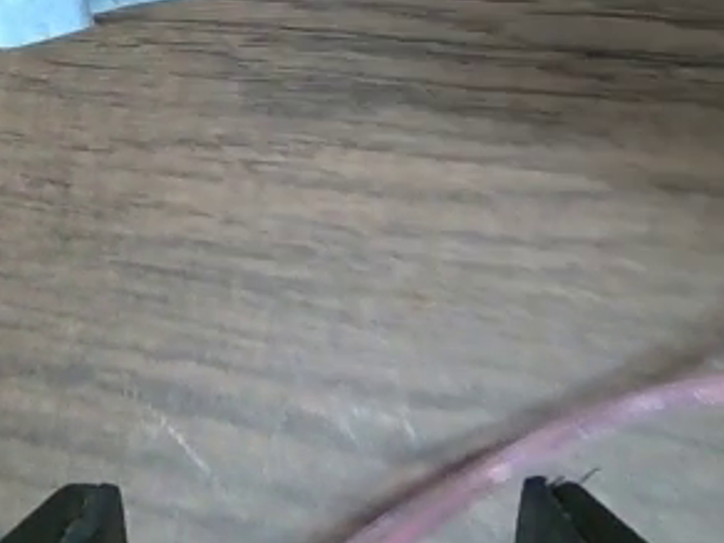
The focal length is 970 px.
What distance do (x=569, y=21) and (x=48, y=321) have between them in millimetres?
103

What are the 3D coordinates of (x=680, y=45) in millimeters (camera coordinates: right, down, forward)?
(43, -30, 130)

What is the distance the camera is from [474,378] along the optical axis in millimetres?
152

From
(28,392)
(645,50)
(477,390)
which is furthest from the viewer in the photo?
(28,392)

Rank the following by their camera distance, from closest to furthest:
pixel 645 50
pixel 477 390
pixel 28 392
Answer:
pixel 645 50 < pixel 477 390 < pixel 28 392

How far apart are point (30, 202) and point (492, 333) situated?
0.082 meters

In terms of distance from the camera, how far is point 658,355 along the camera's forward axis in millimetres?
143

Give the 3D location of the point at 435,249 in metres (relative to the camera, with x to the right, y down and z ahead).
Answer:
(0.011, -0.004, 0.148)

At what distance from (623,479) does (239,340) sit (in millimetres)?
64

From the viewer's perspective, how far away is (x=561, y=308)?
14.5 centimetres

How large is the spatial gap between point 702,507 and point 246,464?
0.239ft

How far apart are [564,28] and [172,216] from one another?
0.069m

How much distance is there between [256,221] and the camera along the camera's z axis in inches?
6.09

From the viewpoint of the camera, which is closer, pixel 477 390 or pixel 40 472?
pixel 477 390

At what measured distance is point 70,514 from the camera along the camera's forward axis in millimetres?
85

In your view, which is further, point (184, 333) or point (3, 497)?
point (3, 497)

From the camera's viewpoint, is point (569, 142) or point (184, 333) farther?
point (184, 333)

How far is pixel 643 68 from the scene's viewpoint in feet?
0.433

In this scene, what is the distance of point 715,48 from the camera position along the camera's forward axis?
0.422 feet

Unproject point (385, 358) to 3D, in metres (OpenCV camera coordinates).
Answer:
(0.004, 0.013, 0.155)

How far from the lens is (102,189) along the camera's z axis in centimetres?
16.1

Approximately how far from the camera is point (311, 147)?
0.488 feet

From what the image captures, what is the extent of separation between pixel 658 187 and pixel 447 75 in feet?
0.109
